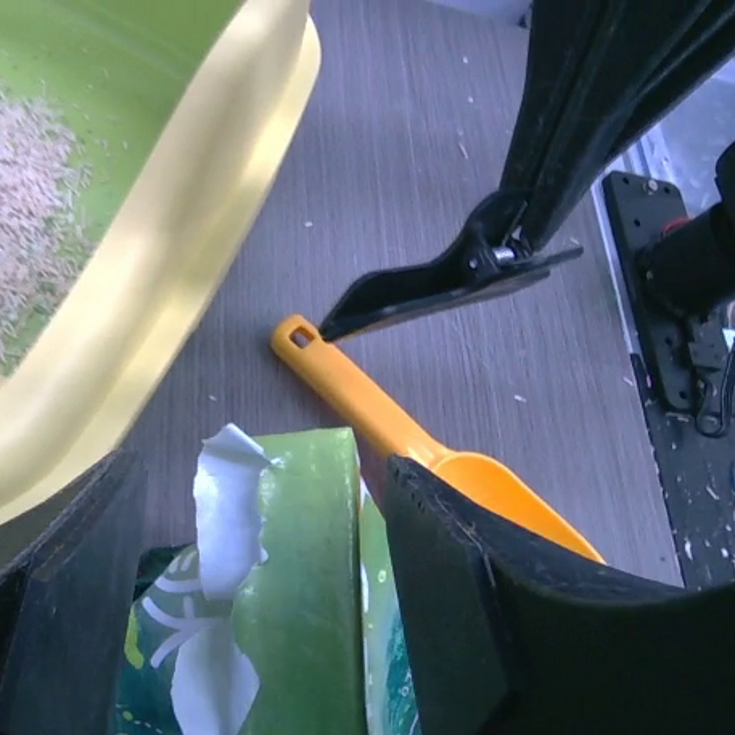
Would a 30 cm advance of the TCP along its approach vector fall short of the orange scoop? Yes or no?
No.
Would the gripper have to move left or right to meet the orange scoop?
right
